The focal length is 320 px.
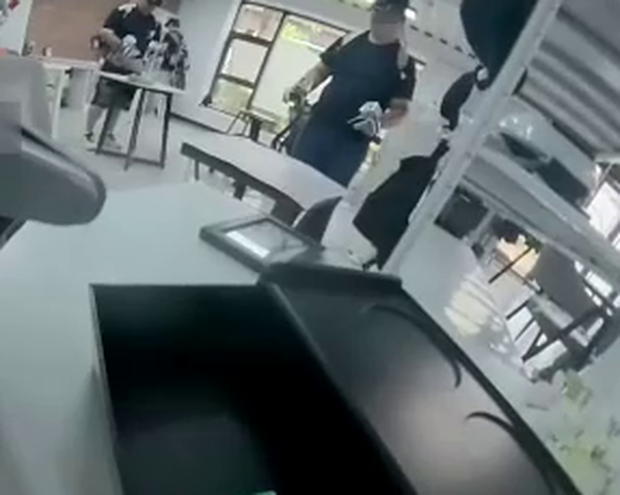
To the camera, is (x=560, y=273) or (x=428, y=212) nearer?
(x=428, y=212)

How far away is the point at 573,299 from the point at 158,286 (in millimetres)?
1558

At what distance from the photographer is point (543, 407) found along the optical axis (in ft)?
0.966

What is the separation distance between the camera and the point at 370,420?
134 millimetres

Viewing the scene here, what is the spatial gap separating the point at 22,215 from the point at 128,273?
6.64 inches

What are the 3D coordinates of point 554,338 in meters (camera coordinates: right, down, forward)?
(1.052, 0.322, 1.193)

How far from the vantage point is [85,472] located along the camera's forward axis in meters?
0.109

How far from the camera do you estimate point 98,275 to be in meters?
0.243

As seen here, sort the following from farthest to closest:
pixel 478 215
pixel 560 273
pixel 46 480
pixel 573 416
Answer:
pixel 478 215
pixel 560 273
pixel 573 416
pixel 46 480

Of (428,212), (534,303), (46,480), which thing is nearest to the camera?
(46,480)

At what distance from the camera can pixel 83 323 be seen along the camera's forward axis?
0.192 meters

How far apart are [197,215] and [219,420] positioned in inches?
12.44

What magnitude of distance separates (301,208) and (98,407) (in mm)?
1163

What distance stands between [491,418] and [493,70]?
592 millimetres

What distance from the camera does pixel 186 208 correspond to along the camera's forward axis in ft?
1.437

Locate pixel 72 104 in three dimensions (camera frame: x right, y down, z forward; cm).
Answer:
(-292.9, -201.4, 362.4)

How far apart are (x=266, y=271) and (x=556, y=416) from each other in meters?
0.338

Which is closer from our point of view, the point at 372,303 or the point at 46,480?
the point at 46,480

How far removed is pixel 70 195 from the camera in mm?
115

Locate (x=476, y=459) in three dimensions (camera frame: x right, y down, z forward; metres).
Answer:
(0.093, 0.107, 0.140)

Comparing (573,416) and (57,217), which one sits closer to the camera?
(57,217)

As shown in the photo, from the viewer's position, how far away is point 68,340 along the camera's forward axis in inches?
6.82

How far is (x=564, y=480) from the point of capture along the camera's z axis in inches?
5.87
